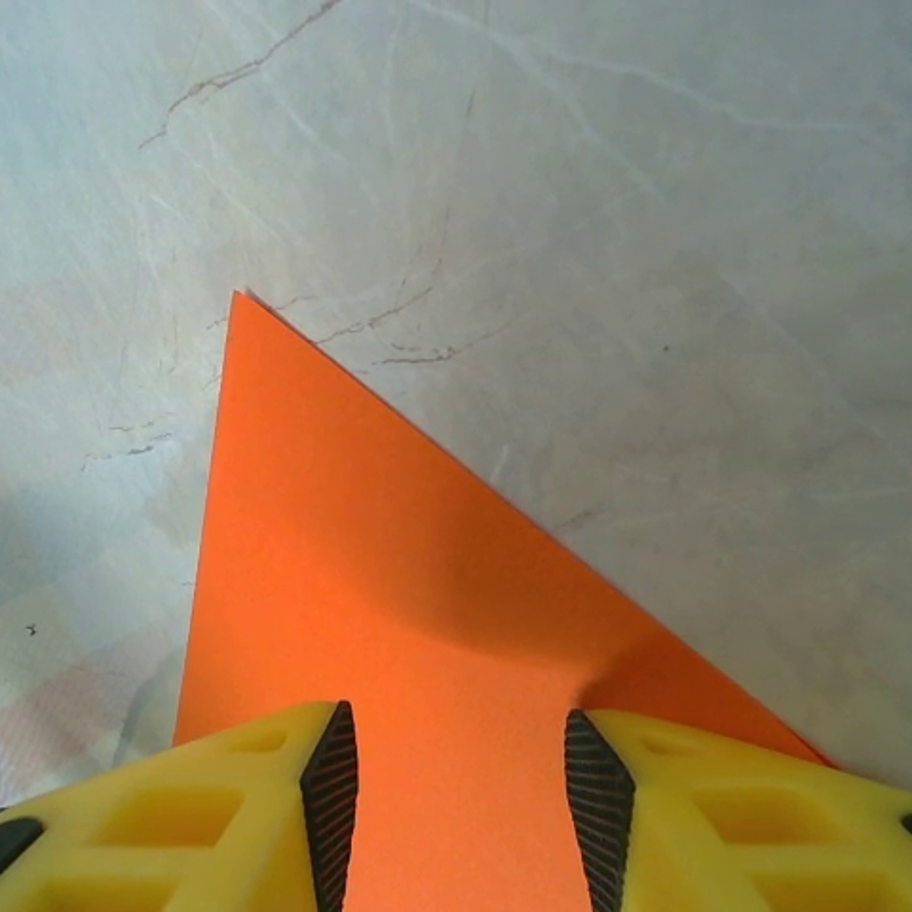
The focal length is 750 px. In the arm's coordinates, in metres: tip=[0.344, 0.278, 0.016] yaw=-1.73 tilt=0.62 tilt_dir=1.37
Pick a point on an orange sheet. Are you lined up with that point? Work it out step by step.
Orange sheet: at (371, 578)
Where the gripper would land if lowered vertically: (502, 704)
Offset right in the picture ≈ -0.022 m
Offset up in the picture ≈ 0.012 m
Picture right, in the arm's axes = (cos(yaw), sin(yaw)) = (cos(-1.73), sin(-1.73)) = (-0.159, -0.987)
Picture up, in the arm's axes = (-sin(yaw), cos(yaw)) = (0.987, -0.159)
Move = offset right × picture right + offset up × picture up = -0.022 × (-0.159, -0.987) + 0.012 × (0.987, -0.159) = (0.015, 0.020) m
Target = tip + move = (0.344, 0.278) + (0.015, 0.020) = (0.359, 0.298) m
Length of the move = √(0.015² + 0.020²) = 0.025 m
Lined up (within 0.02 m)? 0.025 ≥ 0.02, so no
